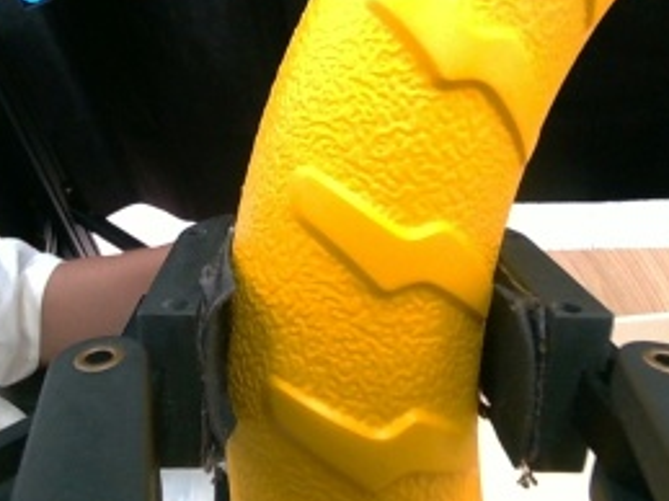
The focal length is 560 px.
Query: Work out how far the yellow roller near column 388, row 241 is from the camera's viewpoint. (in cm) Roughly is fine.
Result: Roughly 7 centimetres.
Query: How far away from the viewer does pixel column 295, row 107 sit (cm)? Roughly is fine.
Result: Roughly 8 centimetres.
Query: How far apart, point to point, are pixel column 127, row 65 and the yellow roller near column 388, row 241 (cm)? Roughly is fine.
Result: Roughly 136 centimetres.
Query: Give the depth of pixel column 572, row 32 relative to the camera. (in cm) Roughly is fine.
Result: Roughly 8 centimetres.
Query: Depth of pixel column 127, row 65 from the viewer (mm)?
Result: Roughly 1263 millimetres.
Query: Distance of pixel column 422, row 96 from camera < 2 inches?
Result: No.
